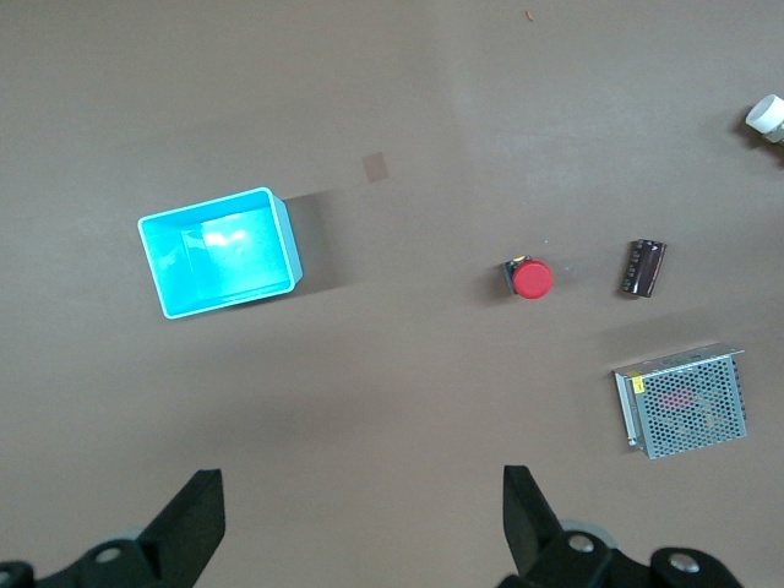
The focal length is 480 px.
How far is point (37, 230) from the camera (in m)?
0.561
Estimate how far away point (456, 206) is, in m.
0.538
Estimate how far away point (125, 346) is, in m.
0.576
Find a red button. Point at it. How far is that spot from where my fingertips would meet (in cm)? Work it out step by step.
Where the fingertips would meet: pixel (366, 478), depth ≈ 16.4 cm
Red button: pixel (532, 278), depth ≈ 46.7 cm
Forward = object depth - fingertip depth = 46.7 - 16.4 = 30.3 cm
Right of the fingertips ≈ 14.5 cm
Down from the fingertips ≈ -8.3 cm
Straight-line distance = √(forward² + right² + down²) = √(30.3² + 14.5² + (-8.3)²) = 34.6 cm
